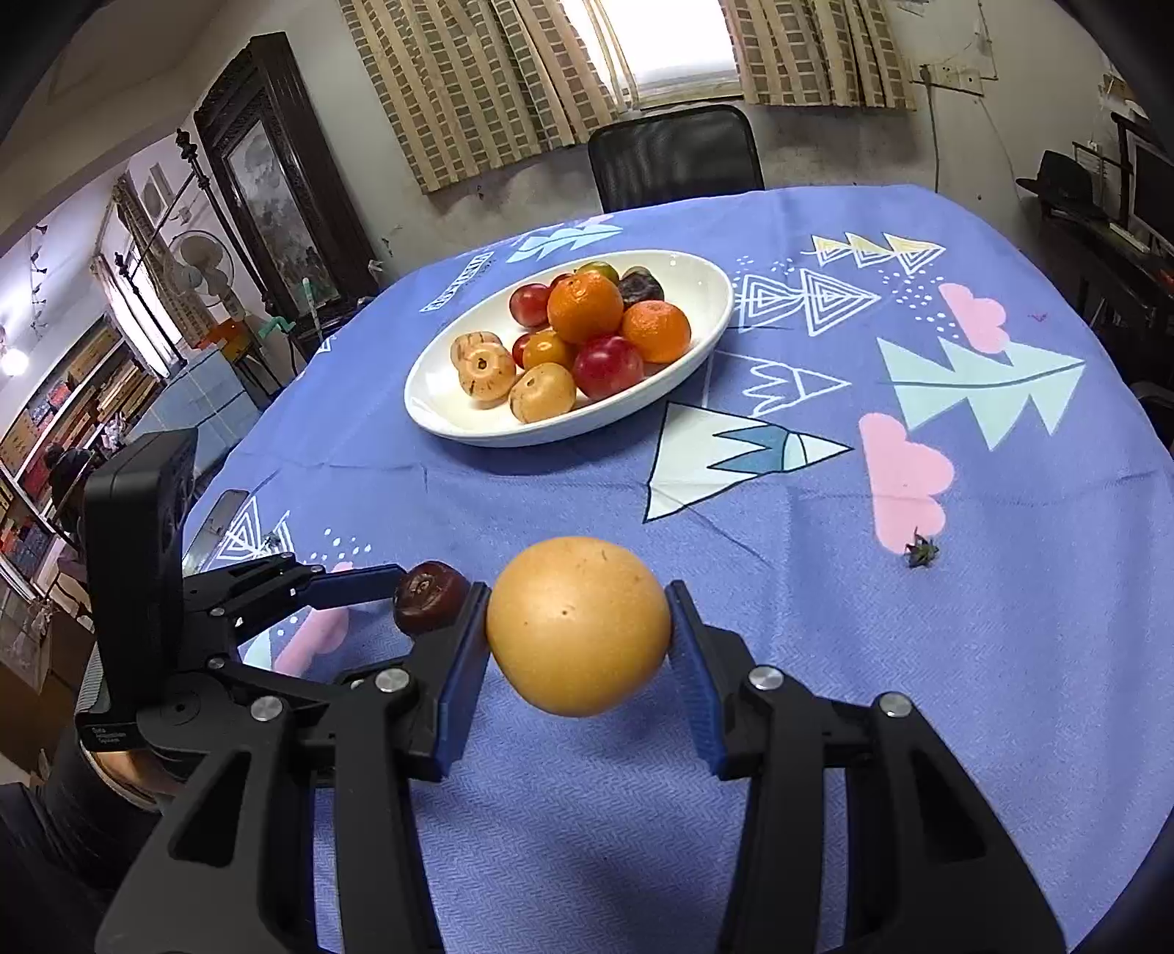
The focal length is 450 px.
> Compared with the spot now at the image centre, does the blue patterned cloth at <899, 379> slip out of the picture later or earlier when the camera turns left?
earlier
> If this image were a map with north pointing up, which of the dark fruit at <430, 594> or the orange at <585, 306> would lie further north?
the orange
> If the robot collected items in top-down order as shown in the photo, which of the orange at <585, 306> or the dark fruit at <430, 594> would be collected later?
the dark fruit
